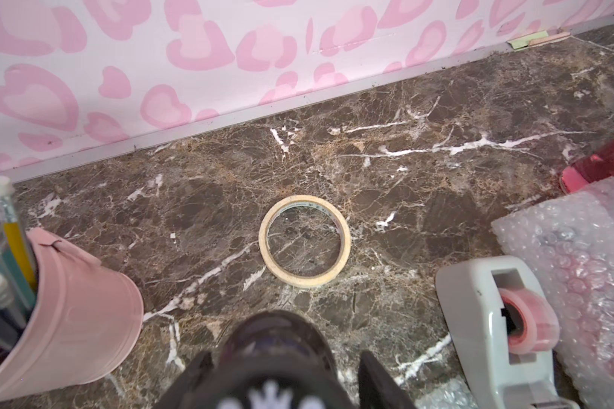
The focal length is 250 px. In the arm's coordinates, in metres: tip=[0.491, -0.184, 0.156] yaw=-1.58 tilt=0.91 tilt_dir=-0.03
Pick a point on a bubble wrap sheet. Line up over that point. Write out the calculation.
Bubble wrap sheet: pixel (582, 237)
Going straight down, the gripper lands at: (280, 356)
Offset right in the picture ≈ 0.238 m
Offset up in the picture ≈ 0.079 m
Picture right, in the arm's axes = (cos(yaw), sin(yaw)) = (cos(-1.58), sin(-1.58)) = (-0.009, -1.000)
Picture up, in the arm's axes = (-sin(yaw), cos(yaw)) = (1.000, -0.009)
Move = offset right × picture right + offset up × picture up = 0.238 × (-0.009, -1.000) + 0.079 × (1.000, -0.009) = (0.077, -0.239) m
New position = tip + move = (0.491, -0.184) + (0.077, -0.239) = (0.568, -0.423) m
Length of the move = √(0.077² + (-0.239)²) = 0.251 m
Lined up before the move (within 0.02 m)? 0.251 ≥ 0.02, so no
